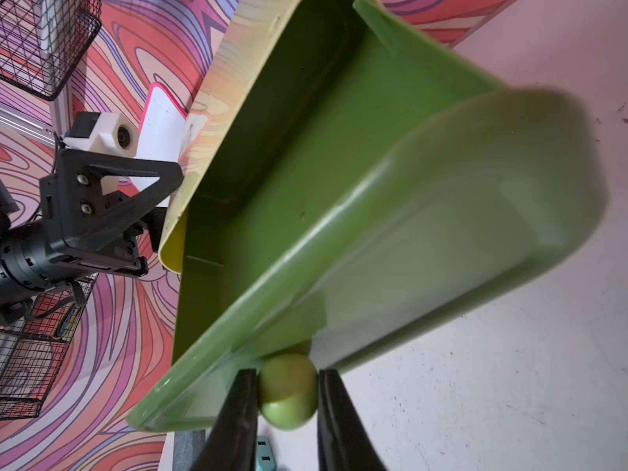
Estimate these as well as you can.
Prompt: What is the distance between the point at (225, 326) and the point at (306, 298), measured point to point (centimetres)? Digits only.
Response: 2.6

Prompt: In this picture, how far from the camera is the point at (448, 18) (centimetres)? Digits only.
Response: 34.3

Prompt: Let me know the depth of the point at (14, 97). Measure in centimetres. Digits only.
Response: 53.1

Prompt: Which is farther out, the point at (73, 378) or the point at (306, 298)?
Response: point at (73, 378)

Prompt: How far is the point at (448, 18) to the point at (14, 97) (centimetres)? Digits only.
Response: 85.3

